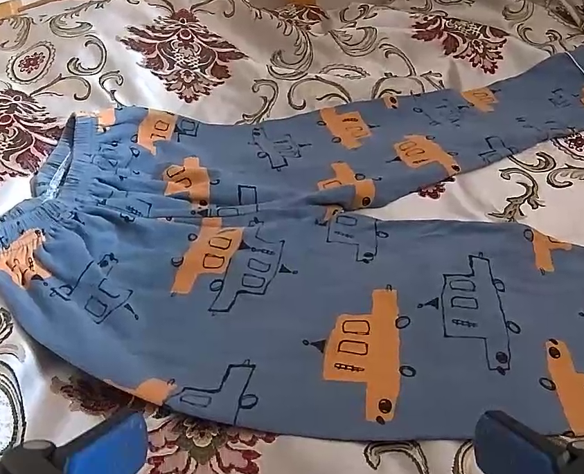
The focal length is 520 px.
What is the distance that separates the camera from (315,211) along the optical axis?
41.0 cm

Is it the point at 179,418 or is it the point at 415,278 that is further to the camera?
the point at 415,278

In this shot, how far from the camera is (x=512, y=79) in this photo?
0.623 meters

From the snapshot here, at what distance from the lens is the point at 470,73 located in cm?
63.6

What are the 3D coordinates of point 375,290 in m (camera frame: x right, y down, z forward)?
(0.053, 0.034, 0.323)

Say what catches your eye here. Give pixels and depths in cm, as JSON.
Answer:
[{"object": "bed", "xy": [235, 39], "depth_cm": 68.9}, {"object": "blue pants", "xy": [375, 281], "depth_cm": 33.3}]

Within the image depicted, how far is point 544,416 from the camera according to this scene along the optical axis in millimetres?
229

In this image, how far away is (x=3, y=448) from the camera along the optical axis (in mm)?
208

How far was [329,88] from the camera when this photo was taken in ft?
1.950

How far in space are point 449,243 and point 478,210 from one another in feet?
0.241

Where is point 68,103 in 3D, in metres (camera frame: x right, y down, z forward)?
(-0.243, -0.150, 0.513)

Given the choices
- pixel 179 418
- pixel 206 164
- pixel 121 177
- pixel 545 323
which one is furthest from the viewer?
pixel 206 164

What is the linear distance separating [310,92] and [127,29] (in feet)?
0.860

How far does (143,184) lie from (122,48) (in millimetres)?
264

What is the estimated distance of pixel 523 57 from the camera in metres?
0.632

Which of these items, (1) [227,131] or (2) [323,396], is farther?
(1) [227,131]

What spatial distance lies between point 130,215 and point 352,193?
177 millimetres

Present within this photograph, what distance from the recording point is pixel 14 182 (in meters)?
0.373
